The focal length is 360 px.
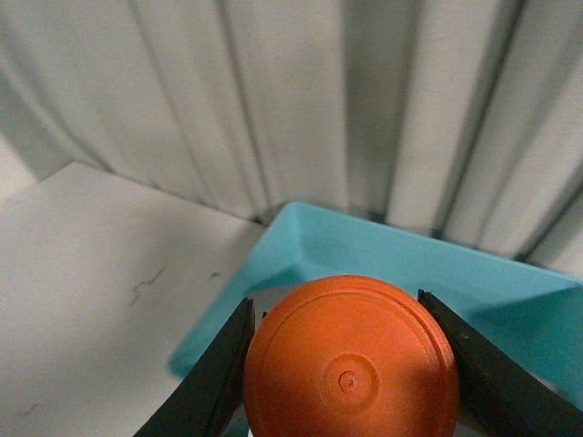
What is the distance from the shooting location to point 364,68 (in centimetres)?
30.3

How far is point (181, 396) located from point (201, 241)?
0.481 m

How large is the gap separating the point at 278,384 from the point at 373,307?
1.04 inches

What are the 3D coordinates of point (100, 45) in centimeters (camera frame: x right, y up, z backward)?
(-21.7, 20.2, -40.8)

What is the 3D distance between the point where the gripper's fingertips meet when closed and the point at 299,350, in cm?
2.3

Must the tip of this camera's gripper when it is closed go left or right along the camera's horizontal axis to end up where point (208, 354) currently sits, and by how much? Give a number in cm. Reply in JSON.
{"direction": "left", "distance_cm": 2.5}

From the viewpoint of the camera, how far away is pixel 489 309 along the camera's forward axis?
15.25 inches

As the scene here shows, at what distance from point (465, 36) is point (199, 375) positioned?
260 millimetres

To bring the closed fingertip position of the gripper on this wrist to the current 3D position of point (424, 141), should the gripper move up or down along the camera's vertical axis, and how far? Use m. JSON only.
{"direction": "up", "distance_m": 0.091}

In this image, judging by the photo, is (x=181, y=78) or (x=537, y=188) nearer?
(x=537, y=188)

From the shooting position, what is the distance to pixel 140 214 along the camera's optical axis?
59.4 centimetres

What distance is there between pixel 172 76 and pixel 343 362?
395mm

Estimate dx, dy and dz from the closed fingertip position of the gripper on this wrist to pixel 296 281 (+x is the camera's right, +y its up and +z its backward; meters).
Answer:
(-0.002, -0.053, -0.367)

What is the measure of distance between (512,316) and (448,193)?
154 millimetres

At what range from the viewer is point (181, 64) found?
372 millimetres

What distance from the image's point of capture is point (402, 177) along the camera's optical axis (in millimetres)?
338

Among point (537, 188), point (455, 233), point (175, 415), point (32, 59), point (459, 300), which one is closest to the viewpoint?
point (175, 415)

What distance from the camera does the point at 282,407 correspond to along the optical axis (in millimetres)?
74

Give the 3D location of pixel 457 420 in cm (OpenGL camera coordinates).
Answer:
(3.6, -4.3, -7.8)

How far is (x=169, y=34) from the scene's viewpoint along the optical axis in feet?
1.145

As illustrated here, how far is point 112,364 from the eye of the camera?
0.422 m

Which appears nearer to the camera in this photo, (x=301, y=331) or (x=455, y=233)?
(x=301, y=331)

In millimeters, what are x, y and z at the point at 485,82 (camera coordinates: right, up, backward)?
(140, 102, -260)

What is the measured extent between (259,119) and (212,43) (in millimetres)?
84

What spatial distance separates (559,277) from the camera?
1.057ft

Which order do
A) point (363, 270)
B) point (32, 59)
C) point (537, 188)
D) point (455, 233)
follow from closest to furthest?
point (537, 188), point (455, 233), point (363, 270), point (32, 59)

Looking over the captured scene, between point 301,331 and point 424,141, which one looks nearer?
point 301,331
